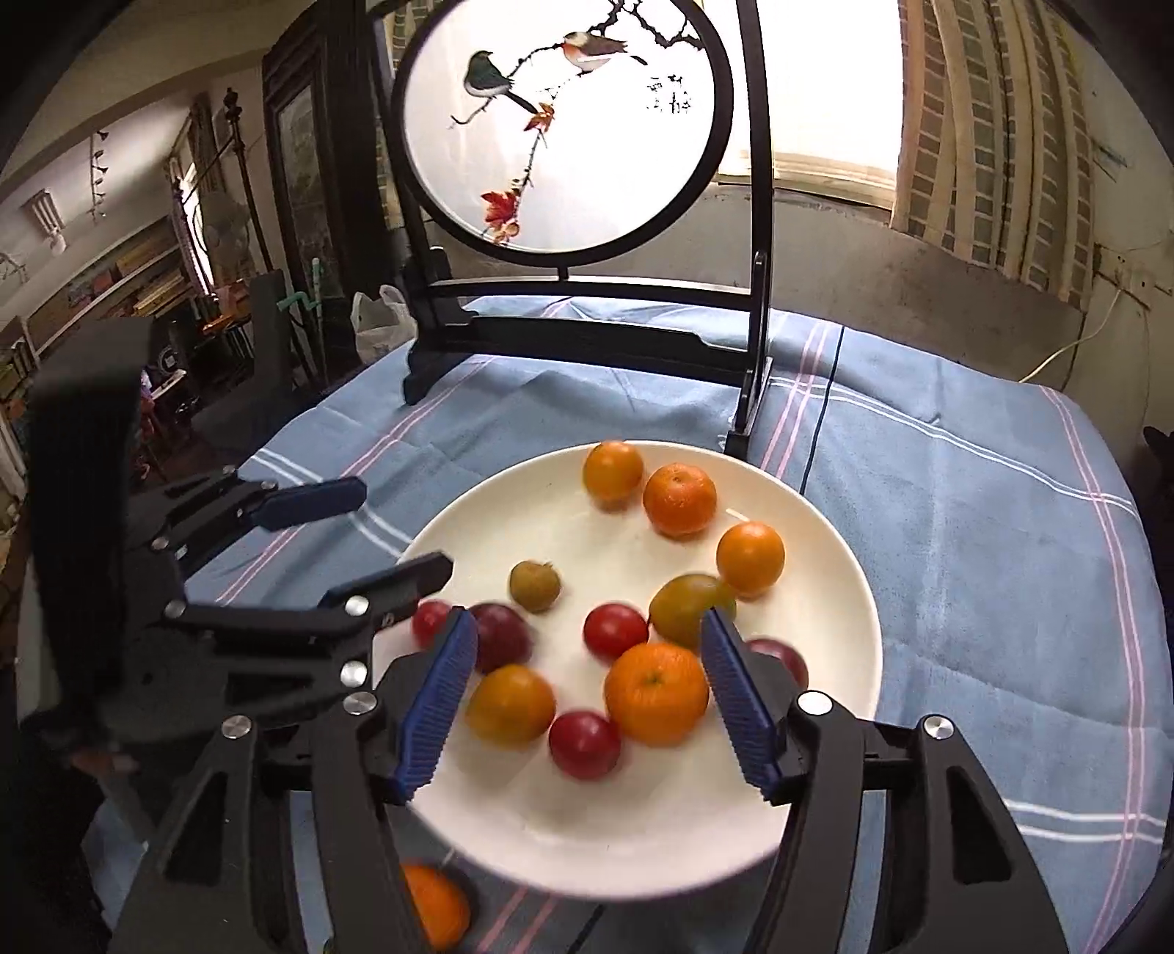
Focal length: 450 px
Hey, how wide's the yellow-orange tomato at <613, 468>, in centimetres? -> Approx. 3.9 cm.
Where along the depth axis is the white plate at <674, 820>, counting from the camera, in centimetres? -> Approx. 15.3 cm.
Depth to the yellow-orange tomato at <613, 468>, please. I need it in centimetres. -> Approx. 27.1 cm.
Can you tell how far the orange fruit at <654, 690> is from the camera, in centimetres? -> Approx. 16.6 cm.
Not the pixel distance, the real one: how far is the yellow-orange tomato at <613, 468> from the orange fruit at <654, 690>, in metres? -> Approx. 0.141 m.
